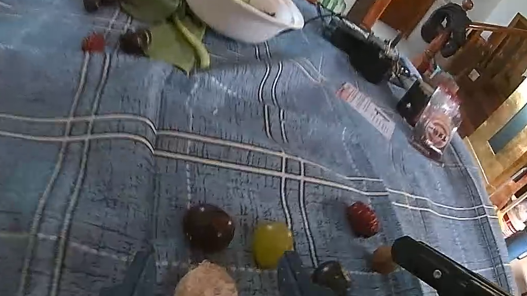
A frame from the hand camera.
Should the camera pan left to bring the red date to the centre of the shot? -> no
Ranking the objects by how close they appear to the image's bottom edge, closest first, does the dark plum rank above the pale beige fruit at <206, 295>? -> no
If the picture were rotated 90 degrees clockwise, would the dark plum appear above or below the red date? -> above
